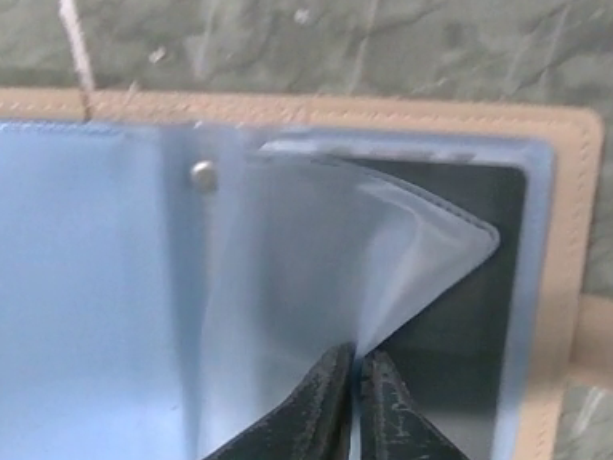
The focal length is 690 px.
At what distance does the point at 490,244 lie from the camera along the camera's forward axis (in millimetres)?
144

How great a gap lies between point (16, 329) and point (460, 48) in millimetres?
113

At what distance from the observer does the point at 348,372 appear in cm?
12.8

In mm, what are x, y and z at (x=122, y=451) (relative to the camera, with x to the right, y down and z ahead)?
(-44, 53, 169)

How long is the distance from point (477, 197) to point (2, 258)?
10.2 centimetres

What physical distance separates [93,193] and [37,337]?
0.123 ft

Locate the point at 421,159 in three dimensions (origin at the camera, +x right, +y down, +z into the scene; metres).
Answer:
(0.024, -0.014, 0.140)

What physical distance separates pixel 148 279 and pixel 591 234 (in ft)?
0.315

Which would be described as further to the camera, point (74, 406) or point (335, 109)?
point (74, 406)

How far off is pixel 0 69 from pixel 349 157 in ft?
0.228

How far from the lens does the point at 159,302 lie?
15.5cm

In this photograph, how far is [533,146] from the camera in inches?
5.42

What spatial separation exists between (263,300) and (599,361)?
0.257 feet

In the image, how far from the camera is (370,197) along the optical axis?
0.144 m

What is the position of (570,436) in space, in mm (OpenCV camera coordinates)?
(65, 50, 160)

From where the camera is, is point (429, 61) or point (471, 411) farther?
point (471, 411)

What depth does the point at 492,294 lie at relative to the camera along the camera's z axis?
5.85 inches

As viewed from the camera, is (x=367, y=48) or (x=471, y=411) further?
(x=471, y=411)

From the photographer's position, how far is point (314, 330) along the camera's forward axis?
155 millimetres

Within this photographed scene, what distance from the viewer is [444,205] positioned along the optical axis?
143mm

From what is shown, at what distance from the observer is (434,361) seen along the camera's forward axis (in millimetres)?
155
